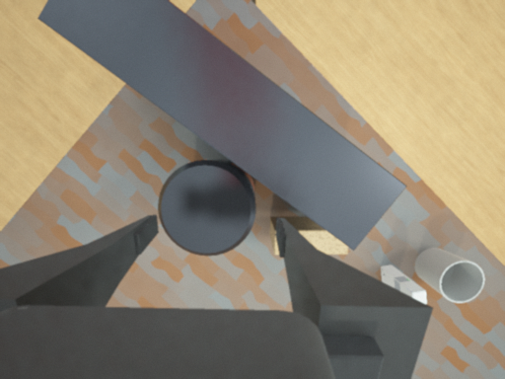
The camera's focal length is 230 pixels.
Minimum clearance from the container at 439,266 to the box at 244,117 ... 6 inches
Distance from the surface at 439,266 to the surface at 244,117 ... 11 inches
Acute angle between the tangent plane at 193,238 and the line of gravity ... 90 deg
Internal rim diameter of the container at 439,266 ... 2 inches
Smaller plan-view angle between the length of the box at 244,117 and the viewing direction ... 53 deg
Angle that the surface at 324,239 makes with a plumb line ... 90 deg
